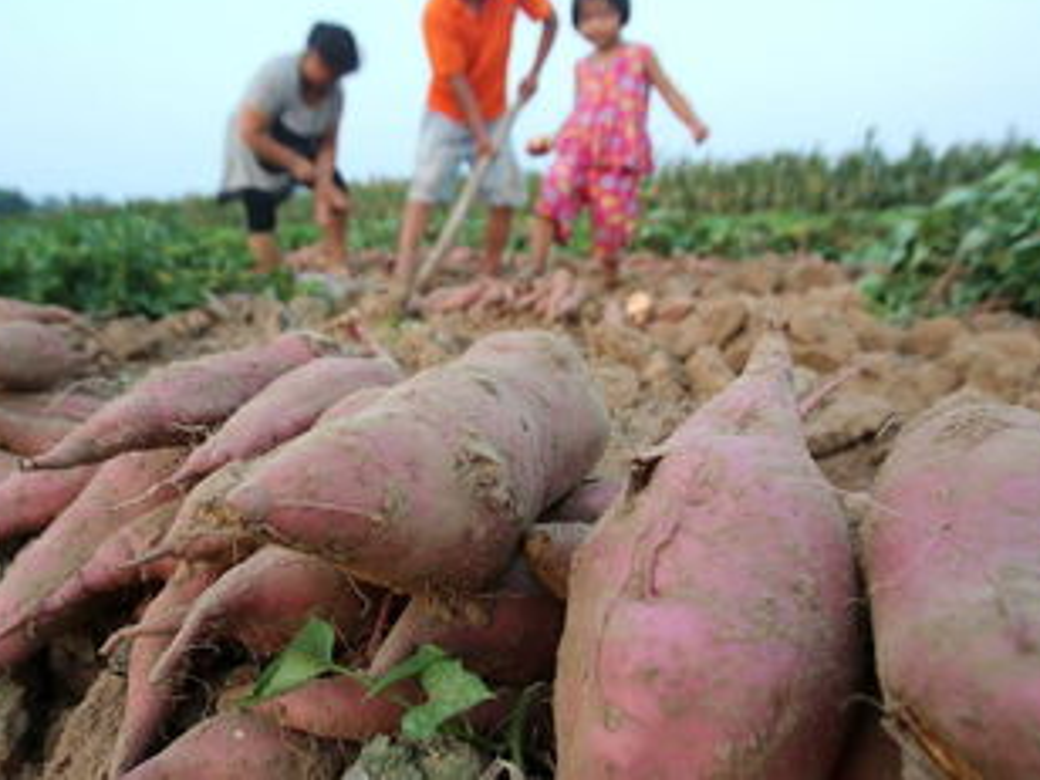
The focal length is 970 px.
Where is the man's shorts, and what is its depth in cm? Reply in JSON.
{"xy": [454, 157], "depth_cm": 355.7}
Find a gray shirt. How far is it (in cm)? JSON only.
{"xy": [285, 113], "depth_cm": 365.9}
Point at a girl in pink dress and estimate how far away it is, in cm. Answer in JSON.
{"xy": [602, 130], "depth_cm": 324.9}
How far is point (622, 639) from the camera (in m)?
1.018
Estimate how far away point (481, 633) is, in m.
1.155
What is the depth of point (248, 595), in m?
1.184
